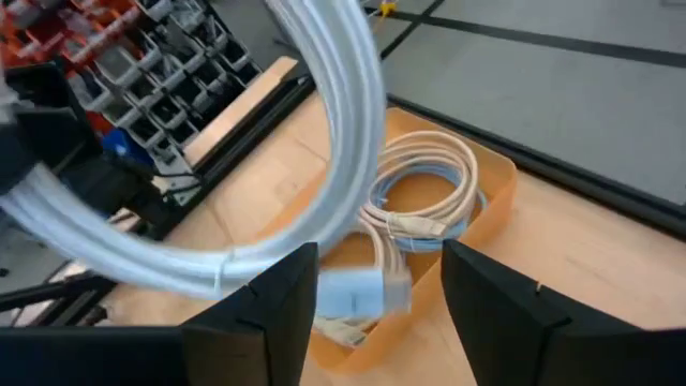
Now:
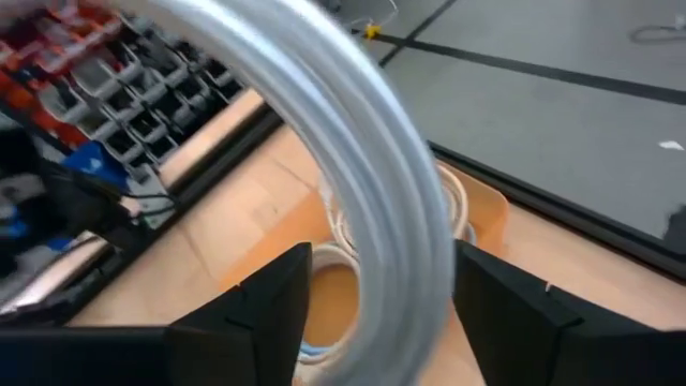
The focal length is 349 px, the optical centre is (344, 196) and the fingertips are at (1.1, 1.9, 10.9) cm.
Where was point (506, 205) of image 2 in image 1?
[515, 172]
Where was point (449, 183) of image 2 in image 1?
[459, 151]
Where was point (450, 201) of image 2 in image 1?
[461, 167]
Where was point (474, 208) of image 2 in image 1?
[484, 175]
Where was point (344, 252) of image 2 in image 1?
[363, 220]
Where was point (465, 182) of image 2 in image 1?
[476, 150]
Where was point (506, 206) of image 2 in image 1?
[515, 173]
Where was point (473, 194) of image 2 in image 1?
[483, 161]
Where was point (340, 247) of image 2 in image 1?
[359, 215]
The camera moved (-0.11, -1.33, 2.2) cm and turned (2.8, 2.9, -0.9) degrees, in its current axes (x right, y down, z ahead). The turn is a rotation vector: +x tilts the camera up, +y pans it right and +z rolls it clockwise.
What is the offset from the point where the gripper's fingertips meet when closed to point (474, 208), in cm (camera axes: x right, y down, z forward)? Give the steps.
In image 1: (484, 175)
Lens distortion: small
Corrected for the turn = (484, 175) rotated by (-2.8, -2.9, 0.9) degrees = (464, 194)
Shift in y = 194 − 208 = -14 px
Pixels from centre = 194 − 196 = -2 px
Depth = (focal length × move down − pixels from centre × move ahead) / shift = (349 × (-1.33) − (-2) × 2.2) / (-14) = (-464.17 − (-4.4)) / (-14) = -459.77 / (-14) = 32.8 cm
Right of the camera = (x − centre x) × depth / focal length = (474 − 344) × 32.8 / 349 = 12.2 cm
Down from the camera = (y − centre y) × depth / focal length = (208 − 196) × 32.8 / 349 = 1.1 cm
Offset = (right, down, depth) − fingertips = (12.2, 1.1, 32.8) − (1.1, 1.9, 10.9) = (11.1, -0.8, 21.9) cm
Between the fingers? no
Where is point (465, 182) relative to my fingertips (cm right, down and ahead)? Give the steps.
In image 1: (476, 150)
Lens distortion: small, but the parallax is too slight for a reliable depth
Depth by eye ≈ 33.4 cm
Right of the camera = (x − centre x) × depth / focal length = (465 − 344) × 33.4 / 349 = 11.6 cm
Down from the camera = (y − centre y) × depth / focal length = (182 − 196) × 33.4 / 349 = -1.3 cm
Offset = (right, down, depth) − fingertips = (11.6, -1.3, 33.4) − (1.1, 1.9, 10.9) = (10.5, -3.2, 22.5) cm
Between the fingers? no
